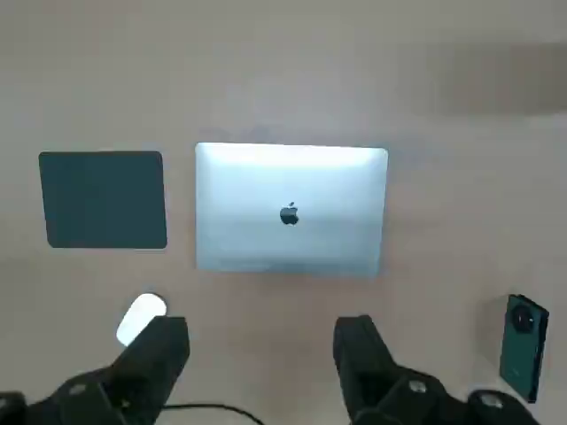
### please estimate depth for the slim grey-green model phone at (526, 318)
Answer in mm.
540 mm

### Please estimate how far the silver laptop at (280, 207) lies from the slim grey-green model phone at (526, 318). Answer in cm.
43.0 cm

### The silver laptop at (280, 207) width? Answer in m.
0.205 m

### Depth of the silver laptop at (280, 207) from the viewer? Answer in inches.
21.8 in

